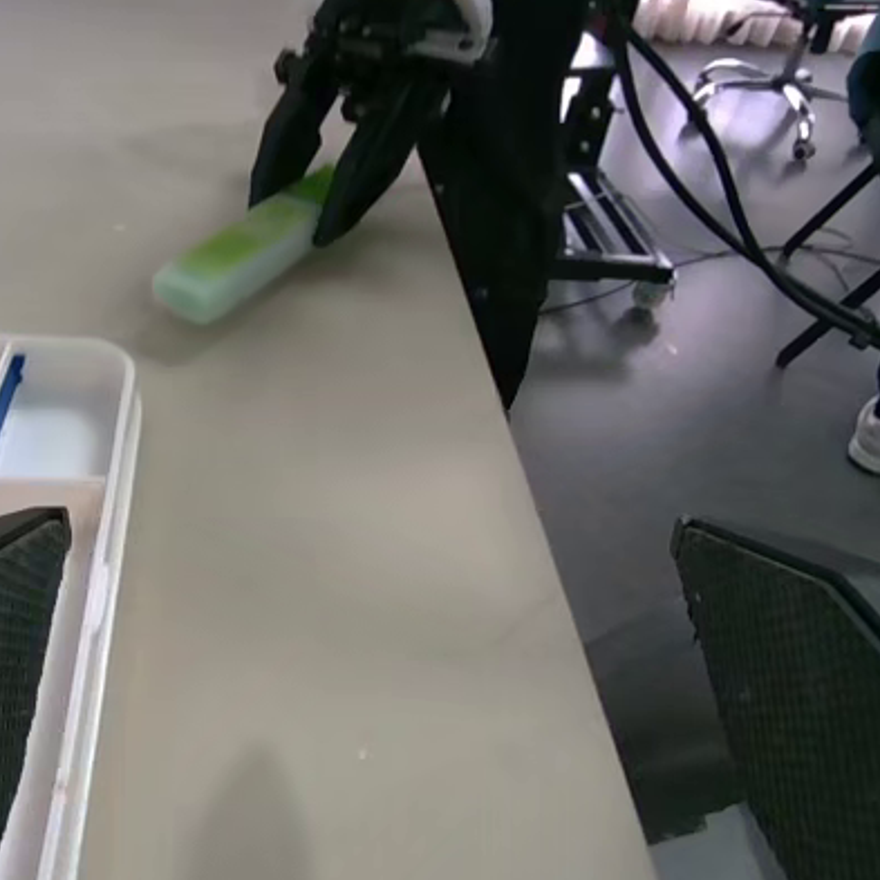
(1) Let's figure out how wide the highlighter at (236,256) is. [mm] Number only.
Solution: 26
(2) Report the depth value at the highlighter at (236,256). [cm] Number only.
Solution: 32
